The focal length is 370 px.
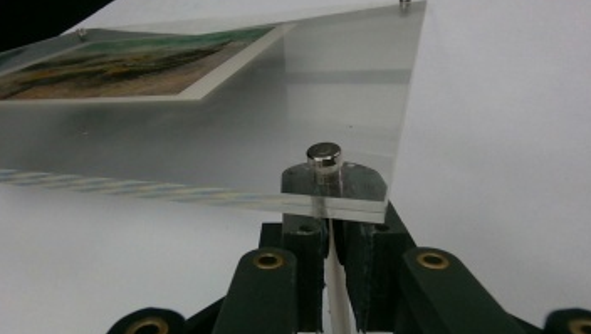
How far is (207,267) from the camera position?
0.508 ft

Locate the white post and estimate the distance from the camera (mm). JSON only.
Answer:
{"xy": [339, 306], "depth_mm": 95}

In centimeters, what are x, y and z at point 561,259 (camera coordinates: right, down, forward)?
(9.3, 3.2, 12.5)

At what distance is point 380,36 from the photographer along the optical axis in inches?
9.65

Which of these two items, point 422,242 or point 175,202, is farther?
point 175,202

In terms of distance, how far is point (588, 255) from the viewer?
12.4 cm

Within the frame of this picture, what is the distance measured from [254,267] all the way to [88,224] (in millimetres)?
159

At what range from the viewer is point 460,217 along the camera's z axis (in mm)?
145

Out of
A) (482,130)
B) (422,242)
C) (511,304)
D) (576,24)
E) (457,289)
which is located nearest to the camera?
(457,289)

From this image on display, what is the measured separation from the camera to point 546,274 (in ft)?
0.403

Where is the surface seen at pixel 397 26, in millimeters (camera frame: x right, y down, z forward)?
(70, -97, 252)

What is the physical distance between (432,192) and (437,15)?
15.3cm

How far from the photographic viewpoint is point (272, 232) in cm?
8.7

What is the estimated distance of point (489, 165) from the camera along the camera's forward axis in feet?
0.520

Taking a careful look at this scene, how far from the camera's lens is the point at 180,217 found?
0.585 ft

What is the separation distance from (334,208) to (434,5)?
23.5 centimetres

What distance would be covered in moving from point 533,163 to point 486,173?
0.020 m
